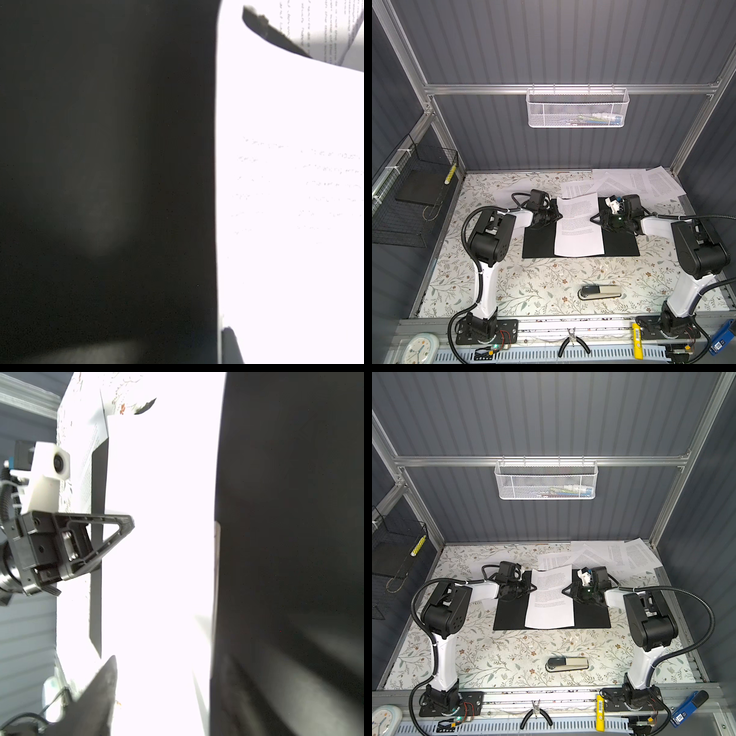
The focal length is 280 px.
What's the range from the camera to the folder @ column 14, row 153 in mm?
Answer: 59mm.
From where this photo was taken, how far away is the sheet @ column 335, row 217 in mm?
Answer: 118mm.
Give the depth of the surface at column 272, row 261 relative to the camera. (Unit: mm)
Answer: 108mm.
